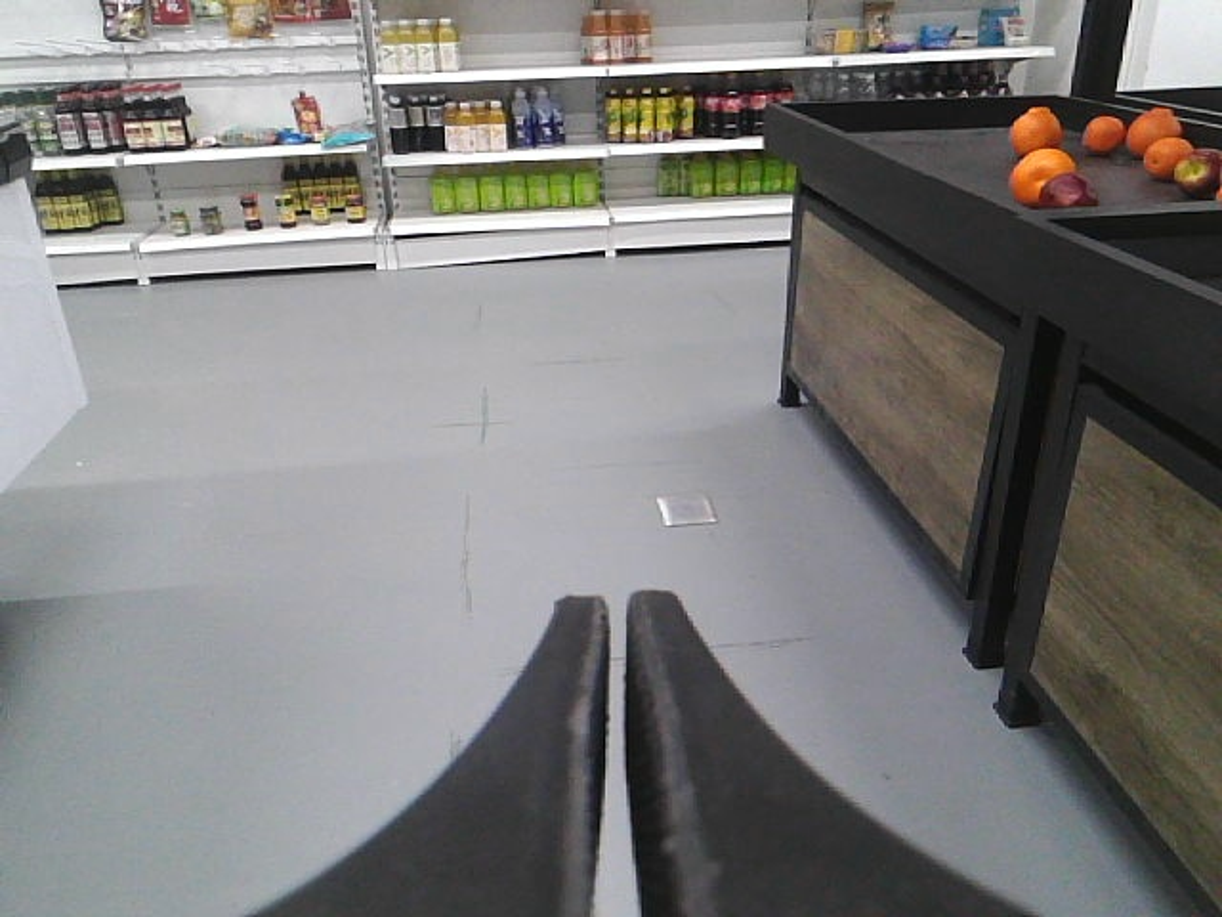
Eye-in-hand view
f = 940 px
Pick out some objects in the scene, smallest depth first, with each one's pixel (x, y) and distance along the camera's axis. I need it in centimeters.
red apple: [1200, 174]; 127.3 cm
orange fruit: [1161, 159]; 129.8 cm
black wooden produce stand: [1037, 396]; 129.8 cm
red apple: [1066, 190]; 140.8 cm
orange fruit: [1026, 180]; 147.7 cm
orange fruit: [1104, 134]; 175.3 cm
white metal shelf: [163, 241]; 380.4 cm
small glass jar: [210, 216]; 381.7 cm
white metal shelf: [579, 149]; 389.2 cm
white metal shelf: [596, 216]; 397.5 cm

